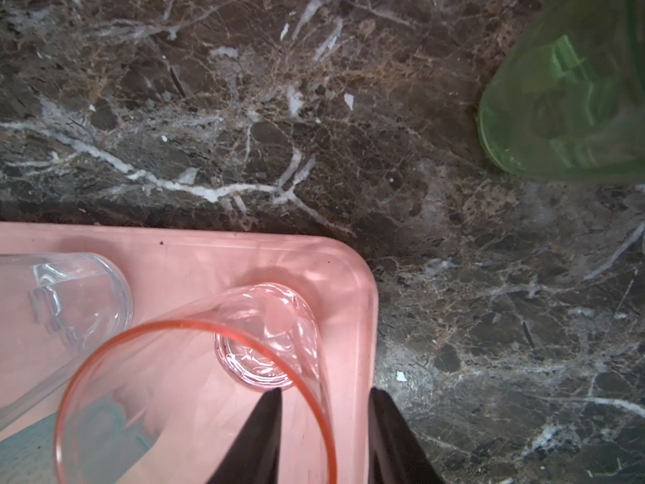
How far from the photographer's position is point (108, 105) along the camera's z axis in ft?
0.533

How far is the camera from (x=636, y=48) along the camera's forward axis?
64mm

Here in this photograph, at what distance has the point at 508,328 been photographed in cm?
16.2

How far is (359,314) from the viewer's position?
0.161 m

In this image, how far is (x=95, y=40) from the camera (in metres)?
0.160

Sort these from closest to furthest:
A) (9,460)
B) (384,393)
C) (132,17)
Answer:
(384,393) < (9,460) < (132,17)

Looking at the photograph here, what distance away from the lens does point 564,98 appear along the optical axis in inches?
3.42

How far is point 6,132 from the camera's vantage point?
0.167 metres

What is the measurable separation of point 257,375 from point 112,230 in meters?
0.116

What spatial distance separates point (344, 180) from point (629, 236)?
6.46 inches

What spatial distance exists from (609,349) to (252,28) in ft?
0.890

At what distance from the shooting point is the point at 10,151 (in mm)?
168

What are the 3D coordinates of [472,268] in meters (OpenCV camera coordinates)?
(0.088, 0.015, 0.160)

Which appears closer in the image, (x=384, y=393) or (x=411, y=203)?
(x=384, y=393)

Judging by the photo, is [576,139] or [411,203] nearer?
[576,139]

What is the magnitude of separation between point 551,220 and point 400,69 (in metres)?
0.117

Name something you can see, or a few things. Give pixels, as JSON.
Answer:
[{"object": "green glass", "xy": [593, 95]}]

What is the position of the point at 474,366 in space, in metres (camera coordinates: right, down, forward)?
(0.094, 0.072, 0.166)
